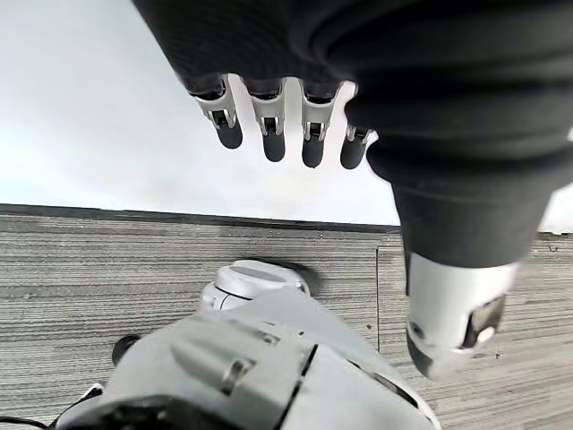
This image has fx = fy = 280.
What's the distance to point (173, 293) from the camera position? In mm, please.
570
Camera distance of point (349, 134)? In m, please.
0.149
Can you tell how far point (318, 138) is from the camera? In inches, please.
6.8
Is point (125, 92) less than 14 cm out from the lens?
nope
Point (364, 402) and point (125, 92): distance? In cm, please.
31.5
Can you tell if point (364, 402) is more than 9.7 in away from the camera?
nope
